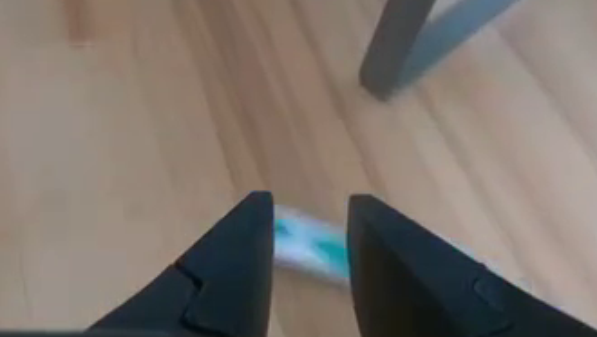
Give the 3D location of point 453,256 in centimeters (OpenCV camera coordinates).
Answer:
(2.0, 1.1, 8.0)

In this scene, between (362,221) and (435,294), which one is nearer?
(435,294)

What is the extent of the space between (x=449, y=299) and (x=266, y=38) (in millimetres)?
181

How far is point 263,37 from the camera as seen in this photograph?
234 millimetres

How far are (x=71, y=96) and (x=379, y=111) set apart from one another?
0.115 metres

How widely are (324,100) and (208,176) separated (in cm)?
5.6

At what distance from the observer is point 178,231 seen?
7.40 inches

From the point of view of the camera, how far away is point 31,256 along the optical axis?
0.572ft

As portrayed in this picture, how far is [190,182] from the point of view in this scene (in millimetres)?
197

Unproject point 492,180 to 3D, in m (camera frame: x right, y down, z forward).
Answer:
(0.072, 0.004, 0.223)

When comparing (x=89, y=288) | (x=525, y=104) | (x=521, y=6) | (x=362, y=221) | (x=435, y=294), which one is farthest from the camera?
(x=521, y=6)

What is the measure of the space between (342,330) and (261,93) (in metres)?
0.090

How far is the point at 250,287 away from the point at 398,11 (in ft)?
0.468

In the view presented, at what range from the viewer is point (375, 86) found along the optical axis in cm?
22.7

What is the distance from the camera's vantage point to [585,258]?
21.6cm

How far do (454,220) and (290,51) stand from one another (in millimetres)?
90

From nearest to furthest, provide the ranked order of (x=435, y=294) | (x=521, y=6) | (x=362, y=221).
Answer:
(x=435, y=294) → (x=362, y=221) → (x=521, y=6)

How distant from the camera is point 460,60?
0.823 feet

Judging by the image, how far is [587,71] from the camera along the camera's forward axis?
0.264 m

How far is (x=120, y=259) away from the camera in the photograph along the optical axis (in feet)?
0.589

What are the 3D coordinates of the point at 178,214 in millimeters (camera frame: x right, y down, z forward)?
(-39, 15, 191)

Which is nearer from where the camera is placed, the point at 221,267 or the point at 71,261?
the point at 221,267

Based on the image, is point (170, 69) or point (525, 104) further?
point (525, 104)
